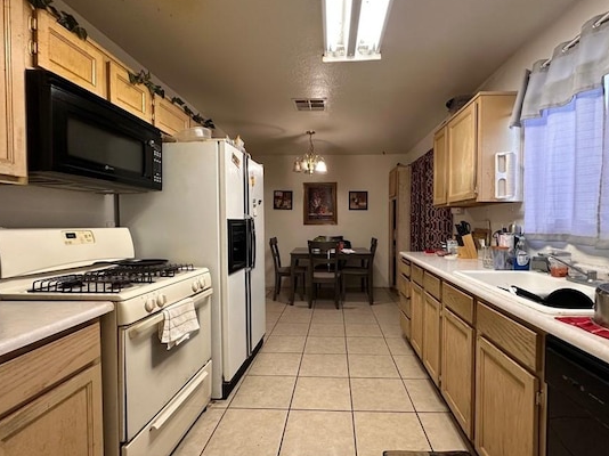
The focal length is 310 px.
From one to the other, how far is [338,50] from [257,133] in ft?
7.89

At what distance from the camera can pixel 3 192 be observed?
1.51 metres

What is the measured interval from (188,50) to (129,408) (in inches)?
87.6

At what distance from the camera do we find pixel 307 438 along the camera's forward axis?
169 cm

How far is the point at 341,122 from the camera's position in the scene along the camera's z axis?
3821mm

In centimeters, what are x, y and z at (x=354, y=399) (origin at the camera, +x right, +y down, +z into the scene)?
(34, 115, 204)

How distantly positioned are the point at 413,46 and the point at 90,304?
7.74 ft

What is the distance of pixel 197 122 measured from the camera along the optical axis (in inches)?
111

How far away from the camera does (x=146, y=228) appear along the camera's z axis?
2.12 meters

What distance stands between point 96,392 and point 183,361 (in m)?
0.55

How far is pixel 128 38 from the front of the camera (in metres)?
2.14

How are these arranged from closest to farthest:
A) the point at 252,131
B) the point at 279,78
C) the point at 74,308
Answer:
the point at 74,308, the point at 279,78, the point at 252,131

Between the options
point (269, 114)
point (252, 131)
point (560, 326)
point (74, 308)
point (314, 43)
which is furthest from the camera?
point (252, 131)

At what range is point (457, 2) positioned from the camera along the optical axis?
65.4 inches

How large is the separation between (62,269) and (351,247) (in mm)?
4400

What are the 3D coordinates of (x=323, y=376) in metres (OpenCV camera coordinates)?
(0.15, 1.14, 2.36)

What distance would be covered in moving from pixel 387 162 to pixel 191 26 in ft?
13.9

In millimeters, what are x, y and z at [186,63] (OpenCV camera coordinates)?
(-899, -1270, 2451)

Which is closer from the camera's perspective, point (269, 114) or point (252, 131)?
point (269, 114)

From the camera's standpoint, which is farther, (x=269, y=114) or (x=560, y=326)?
(x=269, y=114)

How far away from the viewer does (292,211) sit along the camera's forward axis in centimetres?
573

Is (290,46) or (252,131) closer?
(290,46)

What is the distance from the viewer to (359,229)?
5.64 meters
